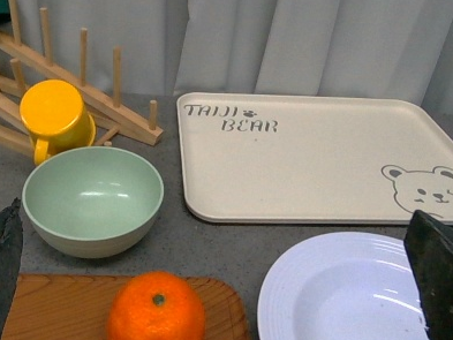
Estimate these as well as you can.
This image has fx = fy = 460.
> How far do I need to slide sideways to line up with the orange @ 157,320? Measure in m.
0.017 metres to the left
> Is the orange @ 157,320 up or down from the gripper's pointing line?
down
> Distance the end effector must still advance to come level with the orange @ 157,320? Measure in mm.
126 millimetres
